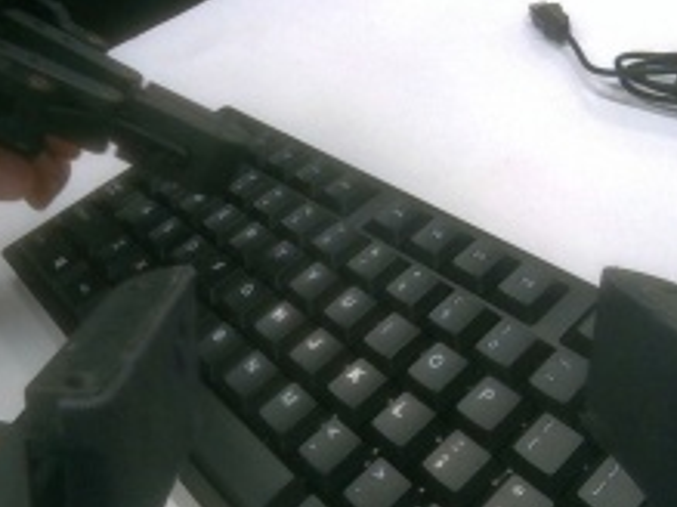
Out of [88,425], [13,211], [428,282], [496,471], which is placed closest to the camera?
[88,425]

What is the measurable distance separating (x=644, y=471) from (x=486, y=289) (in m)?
0.129

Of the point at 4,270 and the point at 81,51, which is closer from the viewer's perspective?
the point at 81,51

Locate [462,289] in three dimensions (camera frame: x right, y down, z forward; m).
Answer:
(0.040, 0.012, 0.219)

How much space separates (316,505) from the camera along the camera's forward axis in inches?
6.73

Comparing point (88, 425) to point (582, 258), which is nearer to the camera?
point (88, 425)

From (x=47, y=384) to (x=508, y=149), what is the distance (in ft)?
0.849

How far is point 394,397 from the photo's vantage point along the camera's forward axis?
192 millimetres

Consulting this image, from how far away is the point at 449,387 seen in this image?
0.188 m

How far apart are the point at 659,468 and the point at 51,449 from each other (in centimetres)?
7.2

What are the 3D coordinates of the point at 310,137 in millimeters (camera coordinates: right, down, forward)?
(-14, -58, 337)

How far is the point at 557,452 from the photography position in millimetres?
167

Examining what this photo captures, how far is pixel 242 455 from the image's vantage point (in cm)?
18.7

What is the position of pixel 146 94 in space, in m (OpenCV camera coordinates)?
(-0.063, -0.053, 0.222)

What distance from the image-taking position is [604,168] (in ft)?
0.906

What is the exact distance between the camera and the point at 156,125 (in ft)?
0.721

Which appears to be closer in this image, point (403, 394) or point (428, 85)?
point (403, 394)

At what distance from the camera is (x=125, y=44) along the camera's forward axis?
469mm

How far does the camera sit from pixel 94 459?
0.067m

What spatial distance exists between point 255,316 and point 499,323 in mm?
81

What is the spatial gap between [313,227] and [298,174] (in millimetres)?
33

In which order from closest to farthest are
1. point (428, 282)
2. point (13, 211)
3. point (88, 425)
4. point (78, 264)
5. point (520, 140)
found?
1. point (88, 425)
2. point (428, 282)
3. point (78, 264)
4. point (520, 140)
5. point (13, 211)
